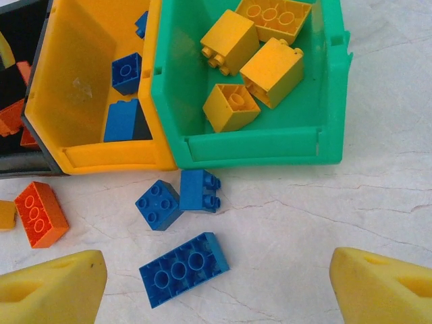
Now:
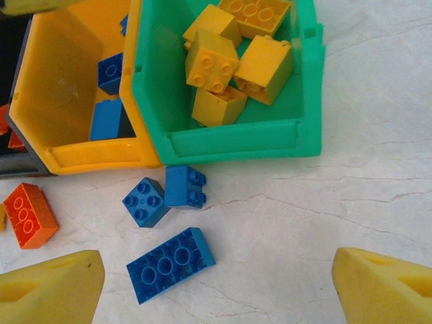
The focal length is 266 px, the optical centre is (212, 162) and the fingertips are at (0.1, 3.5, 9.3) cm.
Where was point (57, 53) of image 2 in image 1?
[72, 52]
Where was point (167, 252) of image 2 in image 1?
[181, 256]
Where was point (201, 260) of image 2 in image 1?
[215, 266]
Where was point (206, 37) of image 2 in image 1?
[224, 43]
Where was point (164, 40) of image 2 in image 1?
[182, 44]
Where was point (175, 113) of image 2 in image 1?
[191, 116]
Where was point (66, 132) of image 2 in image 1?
[79, 132]
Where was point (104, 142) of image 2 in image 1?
[119, 143]
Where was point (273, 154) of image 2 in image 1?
[291, 161]
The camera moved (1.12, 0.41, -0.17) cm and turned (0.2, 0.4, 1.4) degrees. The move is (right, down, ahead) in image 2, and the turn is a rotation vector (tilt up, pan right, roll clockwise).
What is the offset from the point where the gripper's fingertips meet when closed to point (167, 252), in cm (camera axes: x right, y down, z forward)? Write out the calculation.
Same point in image 1: (181, 256)
Lens distortion: small
Corrected for the turn = (181, 256) rotated by (-0.2, -0.4, -1.4) degrees = (181, 258)
Shift in x = 181 - 167 = 14 px
Pixels from centre = 181 - 212 = -31 px
Depth = (focal length × move right - pixels from centre × move ahead) / shift = (266 × 1.12 - (-31) × (-0.17)) / 14 = (297.92 - 5.27) / 14 = 292.65 / 14 = 20.9 cm
Right of the camera = (x - centre x) × depth / focal length = (167 - 212) × 20.9 / 266 = -3.5 cm
Down from the camera = (y - centre y) × depth / focal length = (252 - 162) × 20.9 / 266 = 7.1 cm
From the fingertips = (right, down, depth) - fingertips = (-3.5, 7.1, 20.9) - (0.1, 3.5, 9.3) = (-3.6, 3.6, 11.6) cm
Between the fingers? no
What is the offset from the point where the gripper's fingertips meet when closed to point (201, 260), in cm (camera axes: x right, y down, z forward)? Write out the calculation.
Same point in image 1: (215, 266)
Lens distortion: small
Corrected for the turn = (215, 266) rotated by (-0.2, -0.4, -1.4) degrees = (216, 267)
Shift in x = 216 - 201 = 15 px
Pixels from centre = 216 - 212 = 4 px
Depth = (focal length × move right - pixels from centre × move ahead) / shift = (266 × 1.12 - 4 × (-0.17)) / 15 = (297.92 - (-0.68)) / 15 = 298.6 / 15 = 19.9 cm
Right of the camera = (x - centre x) × depth / focal length = (201 - 212) × 19.9 / 266 = -0.8 cm
Down from the camera = (y - centre y) × depth / focal length = (260 - 162) × 19.9 / 266 = 7.3 cm
From the fingertips = (right, down, depth) - fingertips = (-0.8, 7.3, 19.9) - (0.1, 3.5, 9.3) = (-0.9, 3.8, 10.6) cm
Between the fingers? no
